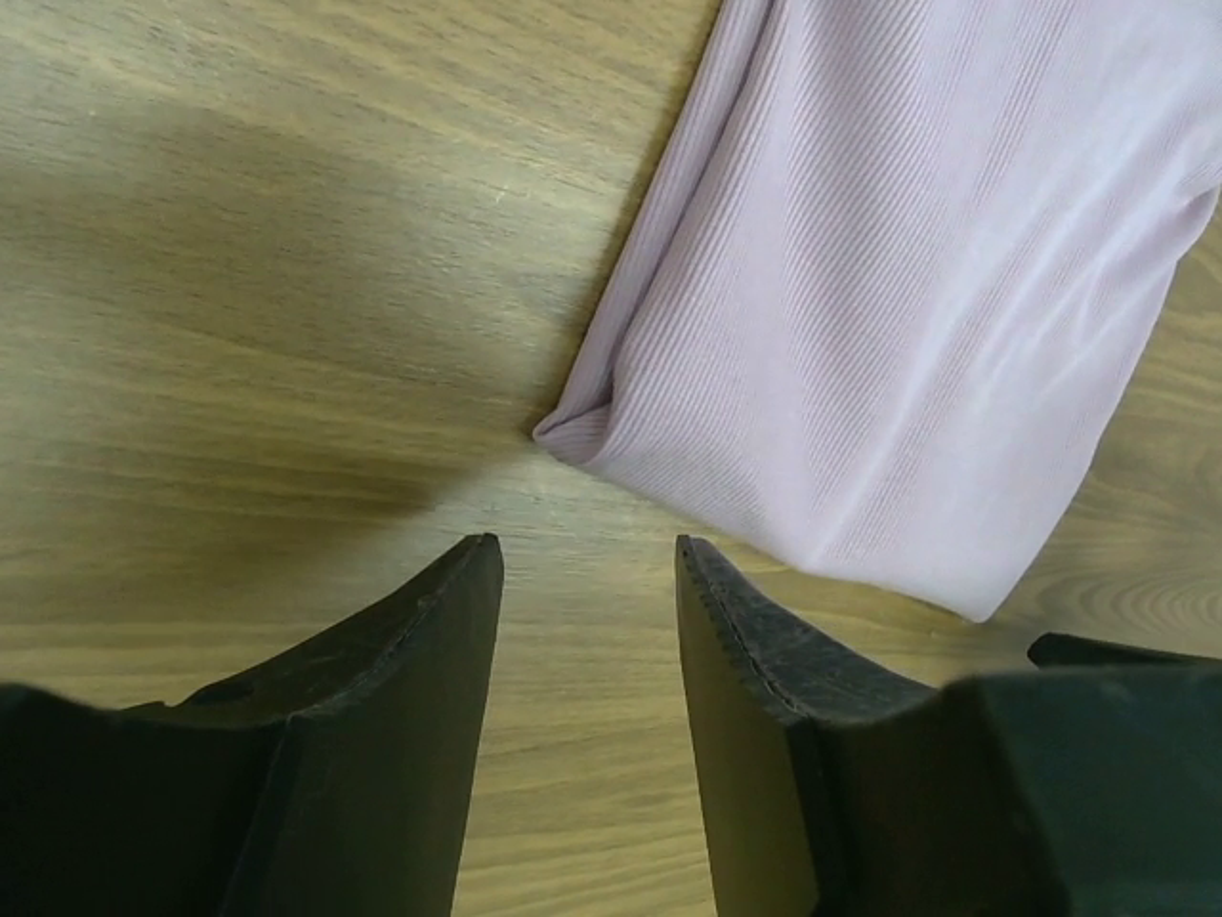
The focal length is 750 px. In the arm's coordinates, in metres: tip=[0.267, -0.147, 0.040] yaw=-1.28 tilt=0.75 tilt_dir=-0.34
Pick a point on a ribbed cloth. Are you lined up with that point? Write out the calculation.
Ribbed cloth: pixel (919, 220)
Where the gripper would land if lowered vertically: (527, 504)
Error right in the image ≈ 0.094 m
Error up in the image ≈ 0.064 m
Image right, in the arm's axes = (cos(yaw), sin(yaw)) = (cos(-1.28), sin(-1.28)) = (0.287, -0.958)
Image up, in the arm's axes = (-sin(yaw), cos(yaw)) = (0.958, 0.287)
Move = error right × image right + error up × image up = 0.094 × (0.287, -0.958) + 0.064 × (0.958, 0.287) = (0.088, -0.072) m
New position = tip + move = (0.267, -0.147) + (0.088, -0.072) = (0.355, -0.219) m
Length of the move = √(0.088² + (-0.072)²) = 0.114 m
Lined up (within 0.02 m)? 0.114 ≥ 0.02, so no
